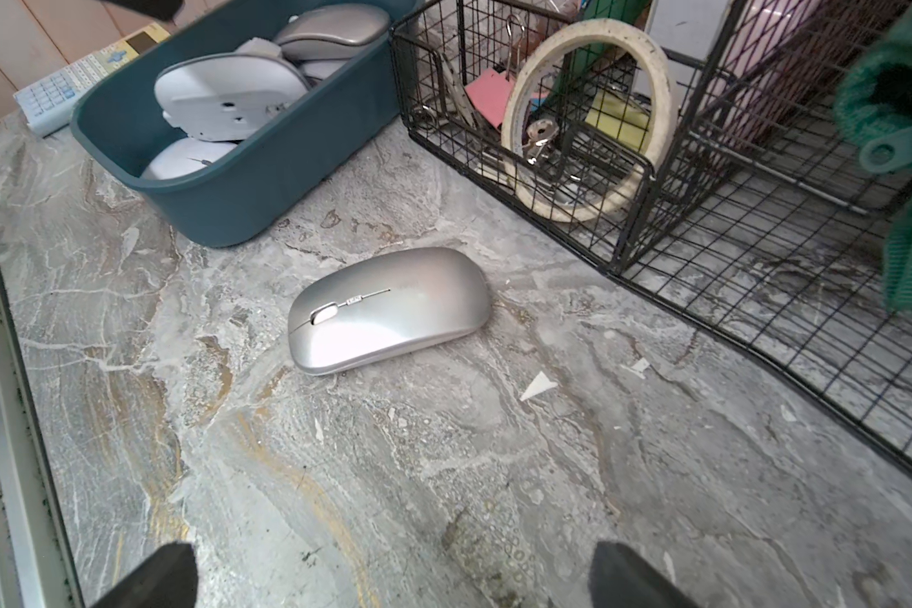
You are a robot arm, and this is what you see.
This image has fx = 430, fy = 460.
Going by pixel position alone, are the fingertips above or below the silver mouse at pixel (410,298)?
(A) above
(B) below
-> B
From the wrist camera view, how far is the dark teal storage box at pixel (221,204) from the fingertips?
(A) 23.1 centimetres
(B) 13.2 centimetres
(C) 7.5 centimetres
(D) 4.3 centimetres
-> A
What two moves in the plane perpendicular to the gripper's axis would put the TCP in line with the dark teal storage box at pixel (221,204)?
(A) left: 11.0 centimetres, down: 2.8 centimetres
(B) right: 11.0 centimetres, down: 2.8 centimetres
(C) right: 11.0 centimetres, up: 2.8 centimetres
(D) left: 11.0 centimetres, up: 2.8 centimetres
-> D
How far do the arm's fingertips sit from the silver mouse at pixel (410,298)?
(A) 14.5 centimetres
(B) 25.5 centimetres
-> A
